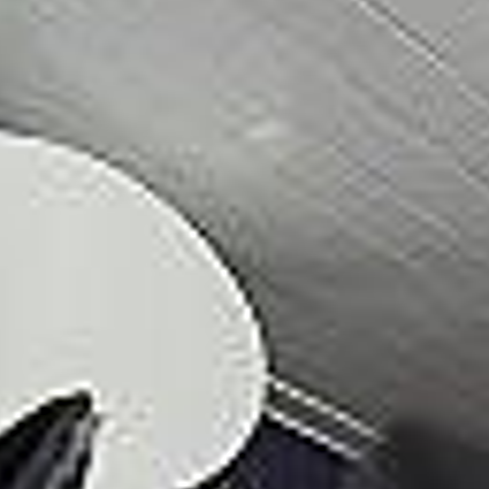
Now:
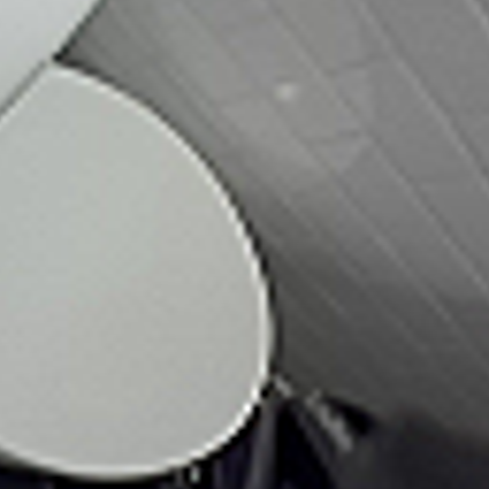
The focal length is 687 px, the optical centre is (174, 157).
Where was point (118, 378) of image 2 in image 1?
[114, 410]
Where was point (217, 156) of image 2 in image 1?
[154, 176]
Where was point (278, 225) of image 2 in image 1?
[236, 228]
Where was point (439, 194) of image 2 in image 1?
[360, 146]
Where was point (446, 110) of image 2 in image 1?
[331, 62]
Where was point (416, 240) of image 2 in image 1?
[361, 199]
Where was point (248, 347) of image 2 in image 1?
[239, 351]
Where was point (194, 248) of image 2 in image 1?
[159, 269]
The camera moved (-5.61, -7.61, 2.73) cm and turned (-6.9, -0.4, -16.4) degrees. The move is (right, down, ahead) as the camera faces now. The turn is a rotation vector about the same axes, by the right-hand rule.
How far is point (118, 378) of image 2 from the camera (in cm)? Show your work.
Match in image 1: (114, 410)
Lens distortion: small
Without the rotation = (114, 410) rotated by (6.9, 0.4, 16.4) degrees = (66, 295)
Shift in y = 295 - 378 = -83 px
Pixels from centre = 295 - 157 = 138 px
Depth = (focal length * move down - pixels from centre * move ahead) / shift = (687 * (-7.61) - 138 * 2.73) / (-83) = (-5228.07 - 376.74) / (-83) = -5604.81 / (-83) = 67.5 cm
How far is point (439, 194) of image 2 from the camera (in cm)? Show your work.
Match in image 1: (360, 146)
Lens distortion: small
Without the rotation = (360, 146) rotated by (6.9, 0.4, 16.4) degrees = (373, 118)
Shift in y = 118 - 194 = -76 px
Pixels from centre = 118 - 157 = -39 px
Depth = (focal length * move down - pixels from centre * move ahead) / shift = (687 * (-7.61) - (-39) * 2.73) / (-76) = (-5228.07 - (-106.47)) / (-76) = -5121.6 / (-76) = 67.4 cm
